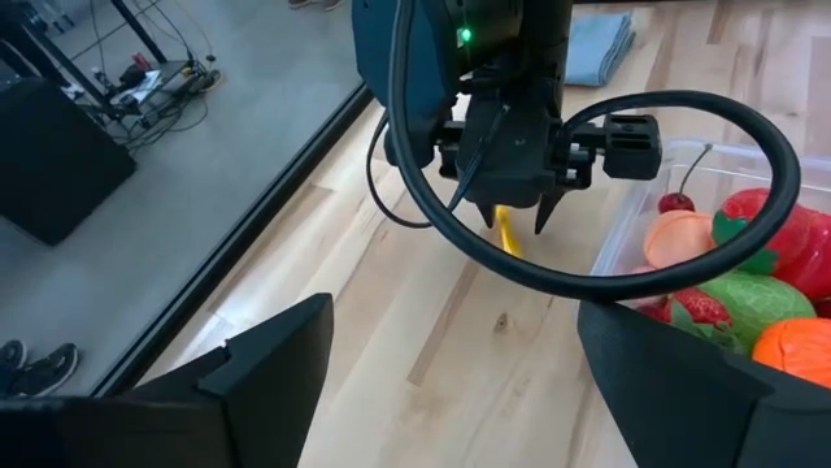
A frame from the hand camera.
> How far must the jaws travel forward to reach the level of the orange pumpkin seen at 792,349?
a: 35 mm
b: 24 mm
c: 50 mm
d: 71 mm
d
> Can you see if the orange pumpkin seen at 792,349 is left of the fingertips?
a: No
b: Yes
a
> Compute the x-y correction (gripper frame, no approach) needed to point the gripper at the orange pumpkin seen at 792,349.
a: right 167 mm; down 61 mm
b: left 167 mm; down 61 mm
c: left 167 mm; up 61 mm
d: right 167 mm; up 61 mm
a
